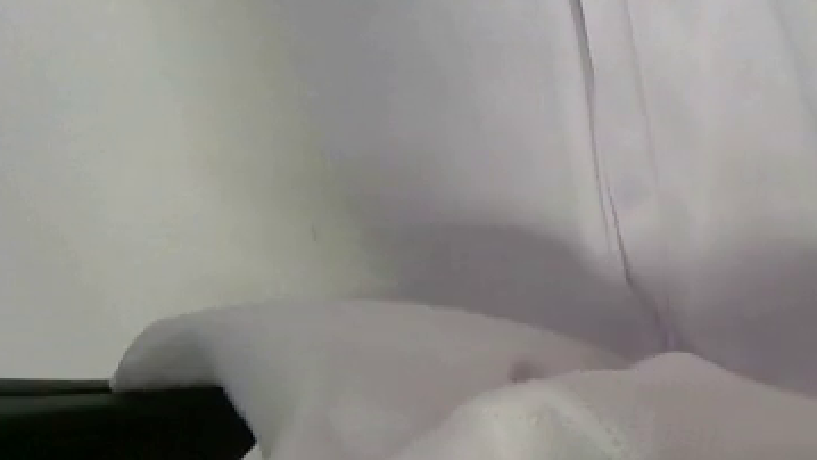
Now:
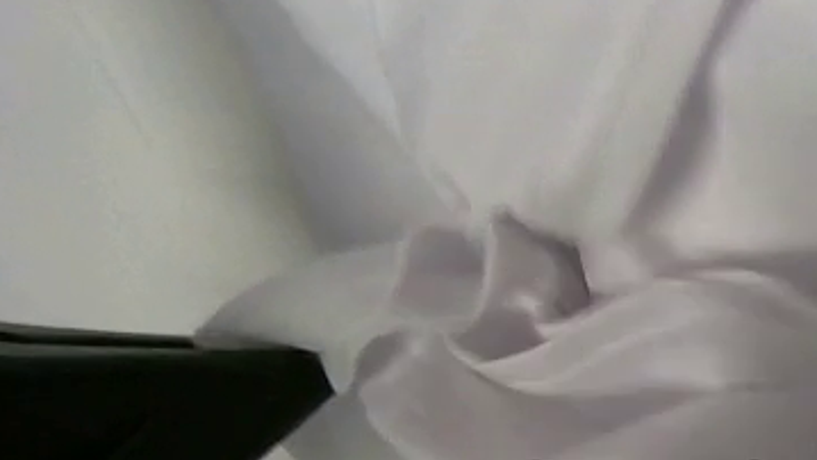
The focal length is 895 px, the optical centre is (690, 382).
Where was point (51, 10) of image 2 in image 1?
out of view
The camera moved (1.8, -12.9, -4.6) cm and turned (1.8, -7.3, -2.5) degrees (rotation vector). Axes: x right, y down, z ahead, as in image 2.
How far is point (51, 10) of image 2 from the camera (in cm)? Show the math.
In image 1: out of view, so can't triangulate
Estimated depth ≈ 30.7 cm
